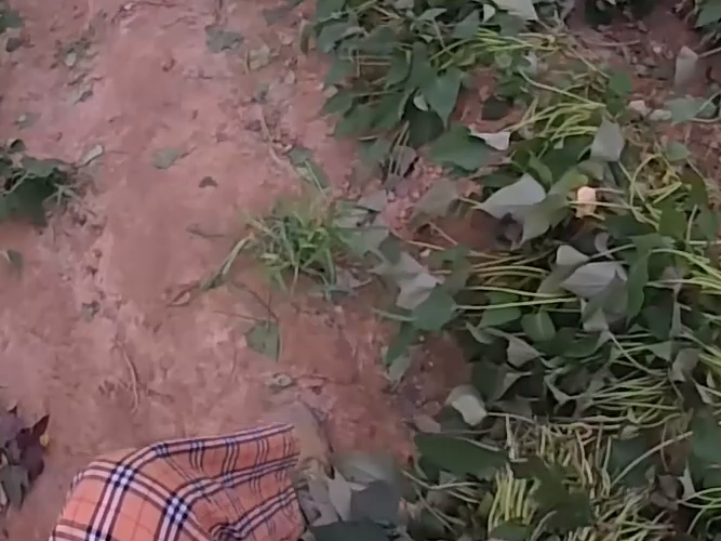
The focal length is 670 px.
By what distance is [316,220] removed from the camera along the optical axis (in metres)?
0.979

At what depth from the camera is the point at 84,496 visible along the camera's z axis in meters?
0.361

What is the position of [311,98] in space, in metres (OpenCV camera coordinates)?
(-0.100, -0.319, 1.217)

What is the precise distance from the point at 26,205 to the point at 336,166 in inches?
21.94

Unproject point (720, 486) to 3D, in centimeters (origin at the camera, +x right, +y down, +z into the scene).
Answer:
(36.0, 22.5, 58.1)

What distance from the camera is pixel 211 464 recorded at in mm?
496

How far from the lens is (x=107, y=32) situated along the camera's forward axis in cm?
134.9

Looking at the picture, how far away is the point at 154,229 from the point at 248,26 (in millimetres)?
558

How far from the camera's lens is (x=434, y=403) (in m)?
0.893

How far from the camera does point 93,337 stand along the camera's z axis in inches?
37.15

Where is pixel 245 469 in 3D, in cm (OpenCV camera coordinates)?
(-10.5, 16.8, 55.2)

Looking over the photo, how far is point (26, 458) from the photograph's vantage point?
0.782m

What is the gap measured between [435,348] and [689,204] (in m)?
0.401

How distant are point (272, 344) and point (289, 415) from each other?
4.97 inches

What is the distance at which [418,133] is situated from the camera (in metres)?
1.025

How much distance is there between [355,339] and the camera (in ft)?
3.062
